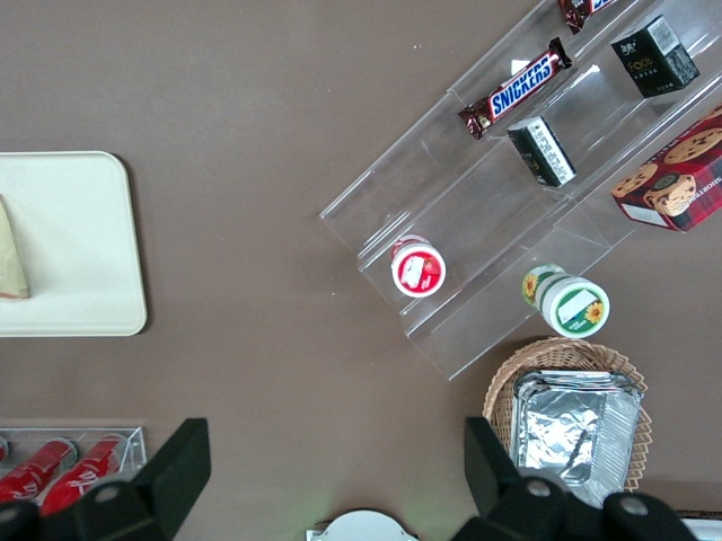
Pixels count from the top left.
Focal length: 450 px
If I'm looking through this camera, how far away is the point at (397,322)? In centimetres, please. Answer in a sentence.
The camera is separated from the point at (397,322) by 62.5 cm.
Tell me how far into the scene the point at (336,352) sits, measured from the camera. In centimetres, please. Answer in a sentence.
The range from the camera to the point at (336,352) is 63.9 cm.
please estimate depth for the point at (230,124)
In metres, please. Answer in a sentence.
The point at (230,124) lies at roughly 0.562 m from the camera.
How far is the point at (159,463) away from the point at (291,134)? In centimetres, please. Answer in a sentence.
A straight line from the point at (159,463) to the point at (291,134) would be 50.1 cm long.
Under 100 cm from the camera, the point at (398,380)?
yes
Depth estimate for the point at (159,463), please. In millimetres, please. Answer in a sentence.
In camera coordinates, the point at (159,463) has a depth of 114 mm.
